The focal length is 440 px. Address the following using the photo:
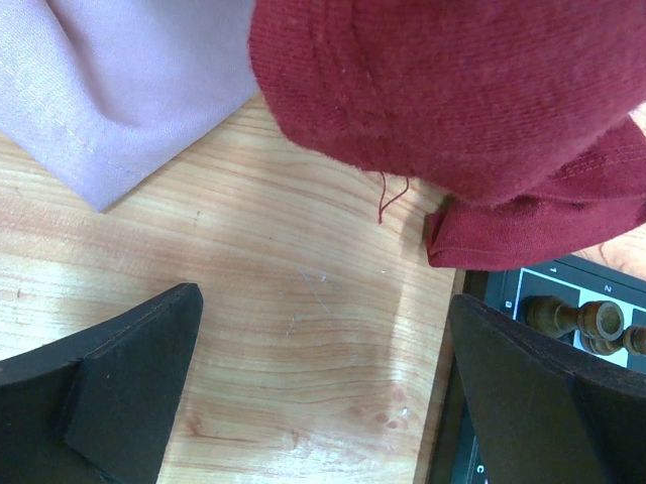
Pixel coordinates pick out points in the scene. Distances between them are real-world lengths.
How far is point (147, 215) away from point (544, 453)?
0.134 metres

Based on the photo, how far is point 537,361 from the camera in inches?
3.38

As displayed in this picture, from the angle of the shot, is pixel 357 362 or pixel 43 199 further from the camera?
pixel 357 362

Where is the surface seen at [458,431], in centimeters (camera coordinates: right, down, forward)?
(5.3, 7.4, 16.8)

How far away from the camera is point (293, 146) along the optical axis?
170mm

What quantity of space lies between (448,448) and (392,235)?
0.087 metres

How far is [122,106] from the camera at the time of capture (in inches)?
5.28

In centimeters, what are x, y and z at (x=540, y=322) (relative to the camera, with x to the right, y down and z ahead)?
(8.6, 3.2, 17.1)

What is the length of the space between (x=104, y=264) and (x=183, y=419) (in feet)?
0.194

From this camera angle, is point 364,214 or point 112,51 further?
point 364,214

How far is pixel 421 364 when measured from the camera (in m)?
0.177

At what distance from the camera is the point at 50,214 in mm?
142

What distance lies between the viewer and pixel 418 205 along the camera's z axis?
0.184 metres

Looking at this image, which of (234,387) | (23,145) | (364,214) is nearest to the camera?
(23,145)

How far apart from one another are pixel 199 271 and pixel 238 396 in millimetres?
47

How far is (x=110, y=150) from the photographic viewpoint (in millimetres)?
132

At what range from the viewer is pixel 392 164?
0.213 feet

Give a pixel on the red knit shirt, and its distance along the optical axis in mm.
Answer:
(496, 91), 42 mm
